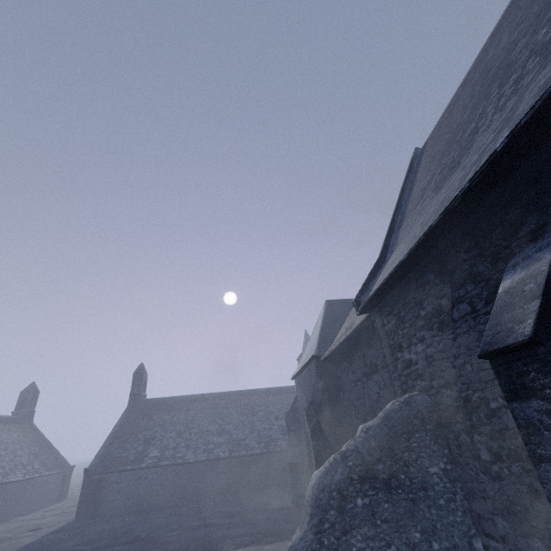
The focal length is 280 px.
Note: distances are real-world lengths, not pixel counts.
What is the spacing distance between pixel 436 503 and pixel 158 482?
26138 millimetres

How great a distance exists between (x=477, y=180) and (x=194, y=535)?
1999 cm

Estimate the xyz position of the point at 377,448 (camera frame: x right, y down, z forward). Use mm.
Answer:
(1813, 3082, 4895)

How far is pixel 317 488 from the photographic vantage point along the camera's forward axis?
15.7 feet

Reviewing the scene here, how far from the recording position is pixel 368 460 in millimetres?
4797

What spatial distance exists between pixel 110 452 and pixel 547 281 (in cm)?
3242

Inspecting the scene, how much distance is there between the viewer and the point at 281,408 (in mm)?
30172

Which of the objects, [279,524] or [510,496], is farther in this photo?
[279,524]

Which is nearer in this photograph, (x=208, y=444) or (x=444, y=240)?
(x=444, y=240)

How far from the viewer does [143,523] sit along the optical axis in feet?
59.1

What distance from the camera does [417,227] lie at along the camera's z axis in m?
5.90

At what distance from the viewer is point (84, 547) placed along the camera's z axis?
14773mm

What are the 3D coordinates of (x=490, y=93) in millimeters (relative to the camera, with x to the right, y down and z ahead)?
(4294, -3640, 5508)

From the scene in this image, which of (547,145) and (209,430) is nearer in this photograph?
(547,145)

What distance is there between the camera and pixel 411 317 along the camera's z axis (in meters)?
5.79

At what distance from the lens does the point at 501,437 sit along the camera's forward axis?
386 centimetres

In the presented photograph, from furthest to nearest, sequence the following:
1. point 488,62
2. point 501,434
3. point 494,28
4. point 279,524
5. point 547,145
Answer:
point 279,524, point 494,28, point 488,62, point 501,434, point 547,145

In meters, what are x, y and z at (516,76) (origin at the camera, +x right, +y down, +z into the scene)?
(4.00, -3.31, 4.58)

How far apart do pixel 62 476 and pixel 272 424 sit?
84.7 feet

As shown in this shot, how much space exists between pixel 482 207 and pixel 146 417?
111 ft

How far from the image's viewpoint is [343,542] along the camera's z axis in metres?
4.27

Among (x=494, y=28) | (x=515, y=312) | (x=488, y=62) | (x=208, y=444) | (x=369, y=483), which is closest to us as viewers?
(x=515, y=312)

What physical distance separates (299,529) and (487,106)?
8.42 metres
